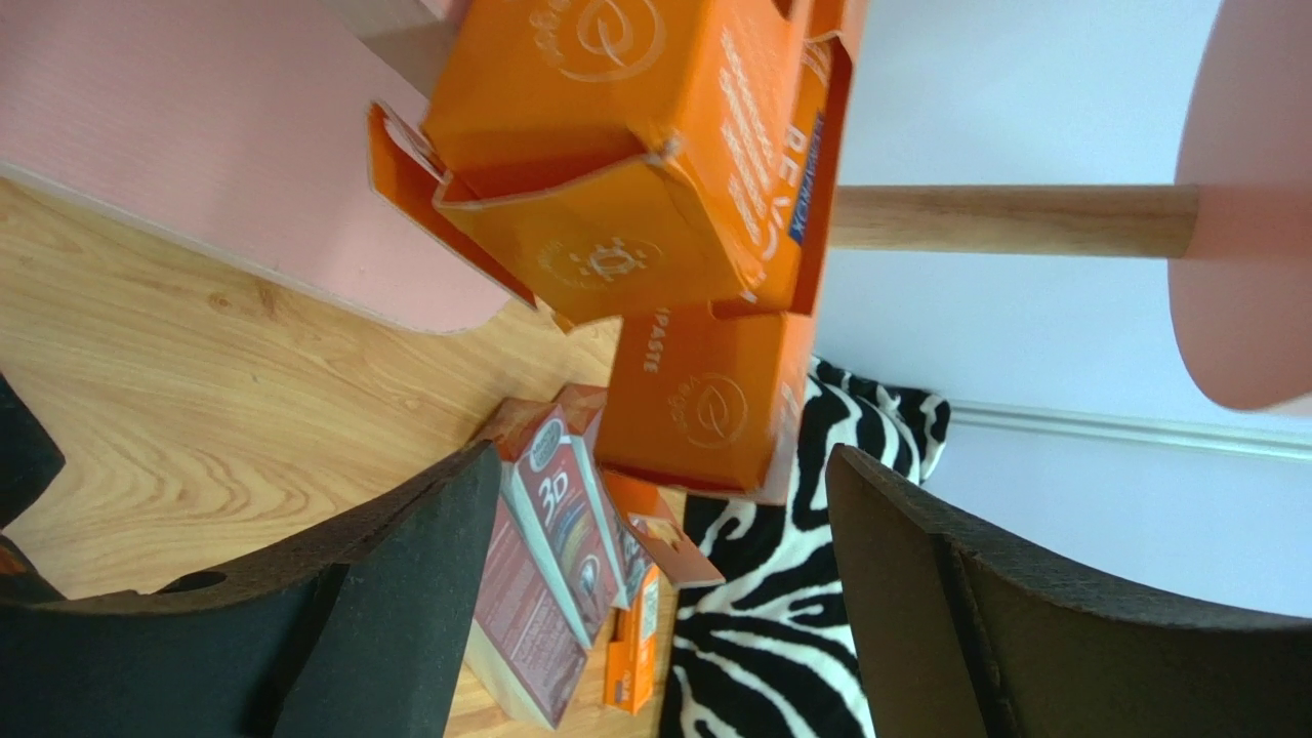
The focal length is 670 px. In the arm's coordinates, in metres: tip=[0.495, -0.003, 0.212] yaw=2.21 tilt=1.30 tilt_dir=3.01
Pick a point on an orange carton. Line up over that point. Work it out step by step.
Orange carton: at (599, 147)
Spot straight below the gripper: (118, 400)
Offset right in the image ~ -0.071 m (as if seen from straight overhead; perspective puts the point's pixel right of the landing spot)
Offset up in the image ~ 0.052 m
Image right, in the arm's axes = (cos(yaw), sin(yaw)) = (cos(2.21), sin(2.21)) = (-0.597, 0.803)
Image up, in the arm's axes = (-sin(yaw), cos(yaw)) = (-0.803, -0.597)
Move = offset right * image right + offset up * image up = -0.071 * (-0.597, 0.803) + 0.052 * (-0.803, -0.597) = (0.001, -0.088) m
New position = tip + move = (0.495, -0.003) + (0.001, -0.088) = (0.496, -0.091) m
Distance to move = sqrt(0.001**2 + (-0.088)**2) = 0.088 m
Lined up before moving (within 0.02 m)? 0.088 >= 0.02, so no
